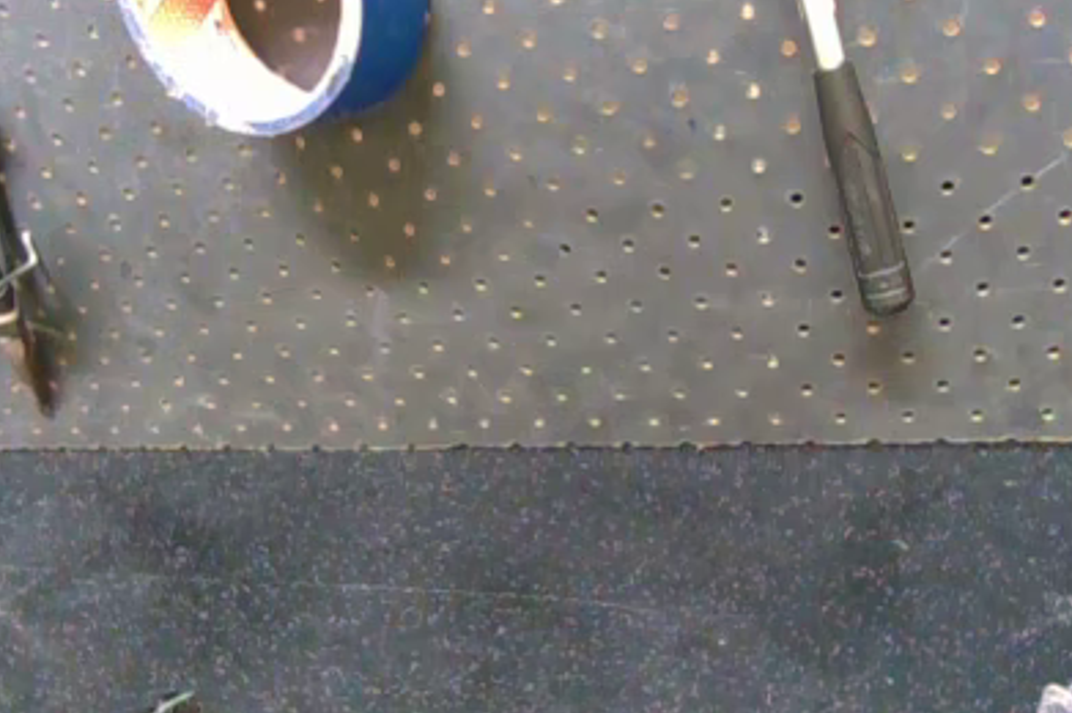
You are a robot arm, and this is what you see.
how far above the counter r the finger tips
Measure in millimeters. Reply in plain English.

The tool tip's height over the counter is 150 mm.

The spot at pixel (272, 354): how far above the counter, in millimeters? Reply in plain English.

The spot at pixel (272, 354) is 50 mm above the counter.

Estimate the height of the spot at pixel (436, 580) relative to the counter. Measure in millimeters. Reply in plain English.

The spot at pixel (436, 580) is 0 mm above the counter.

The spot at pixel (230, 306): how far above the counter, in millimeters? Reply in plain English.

Measured up from the counter, the spot at pixel (230, 306) is at 74 mm.

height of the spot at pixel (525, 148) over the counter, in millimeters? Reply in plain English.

Relative to the counter, the height of the spot at pixel (525, 148) is 129 mm.

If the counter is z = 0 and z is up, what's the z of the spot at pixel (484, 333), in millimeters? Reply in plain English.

The spot at pixel (484, 333) is 56 mm above the counter.

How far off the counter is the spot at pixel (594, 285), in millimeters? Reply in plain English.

The spot at pixel (594, 285) is 74 mm above the counter.

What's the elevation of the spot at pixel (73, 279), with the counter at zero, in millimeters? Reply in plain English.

Relative to the counter, the height of the spot at pixel (73, 279) is 92 mm.

